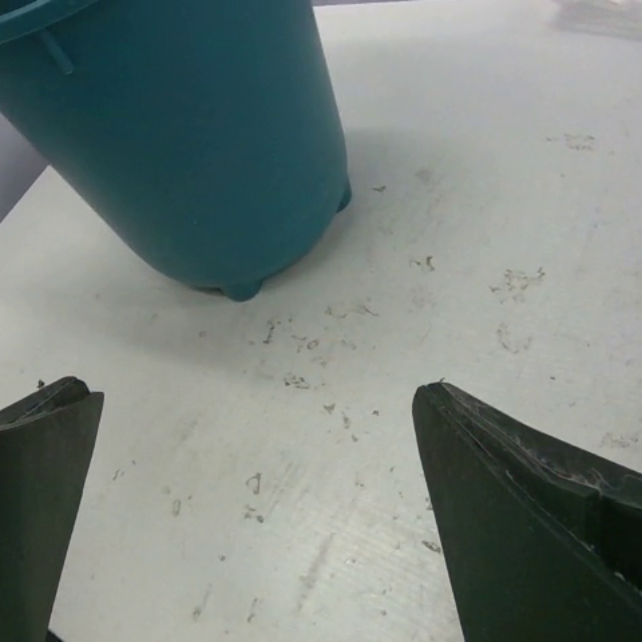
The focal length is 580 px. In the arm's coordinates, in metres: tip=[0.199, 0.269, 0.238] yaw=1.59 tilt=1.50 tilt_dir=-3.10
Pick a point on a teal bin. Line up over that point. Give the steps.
Teal bin: pixel (165, 94)
Spot straight below the gripper: (410, 580)
Offset right in the picture ≈ -0.070 m
Offset up in the picture ≈ 0.219 m
Picture right, in the arm's axes = (cos(yaw), sin(yaw)) = (cos(1.59), sin(1.59)) = (-0.019, 1.000)
Picture up, in the arm's axes = (-sin(yaw), cos(yaw)) = (-1.000, -0.019)
Move = offset right · picture right + offset up · picture up = -0.070 · (-0.019, 1.000) + 0.219 · (-1.000, -0.019) = (-0.218, -0.074) m
Goal = tip + move = (0.199, 0.269) + (-0.218, -0.074) = (-0.019, 0.195) m
Distance to move = √((-0.218)² + (-0.074)²) = 0.230 m
Lined up before the move (within 0.02 m)? 0.230 ≥ 0.02, so no
